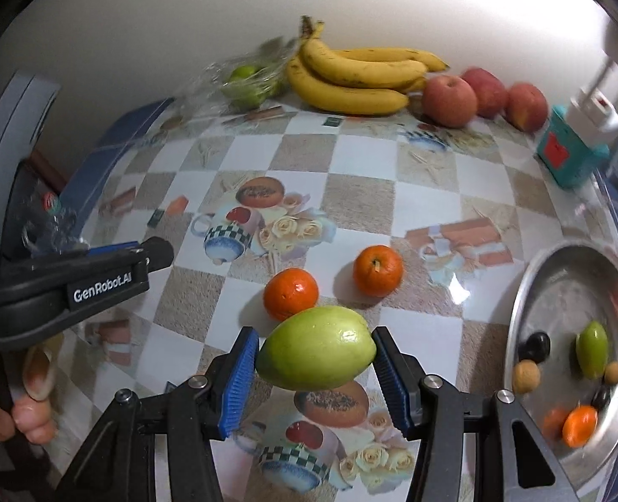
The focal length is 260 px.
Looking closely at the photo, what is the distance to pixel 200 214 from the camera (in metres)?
0.259

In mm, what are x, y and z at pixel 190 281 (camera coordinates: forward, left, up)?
(224, 111, -28)

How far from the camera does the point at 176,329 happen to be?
0.668ft

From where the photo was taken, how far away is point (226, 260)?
228mm

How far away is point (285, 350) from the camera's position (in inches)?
3.82

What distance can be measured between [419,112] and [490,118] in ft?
0.378

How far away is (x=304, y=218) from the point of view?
0.233 meters

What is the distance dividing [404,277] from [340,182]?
0.111 m

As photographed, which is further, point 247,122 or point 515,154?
point 247,122

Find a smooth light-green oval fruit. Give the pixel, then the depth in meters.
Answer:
(316, 348), 0.095 meters

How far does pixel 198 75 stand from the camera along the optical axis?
0.369 meters

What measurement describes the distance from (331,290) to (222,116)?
32.4 centimetres

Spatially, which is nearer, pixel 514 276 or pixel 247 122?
pixel 514 276

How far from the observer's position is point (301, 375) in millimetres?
94

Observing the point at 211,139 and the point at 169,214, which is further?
the point at 211,139

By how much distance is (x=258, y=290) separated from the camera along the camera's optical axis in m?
0.209

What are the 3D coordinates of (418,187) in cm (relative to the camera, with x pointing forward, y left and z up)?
(22.9, -10.5, 6.2)

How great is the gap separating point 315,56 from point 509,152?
27.3 centimetres
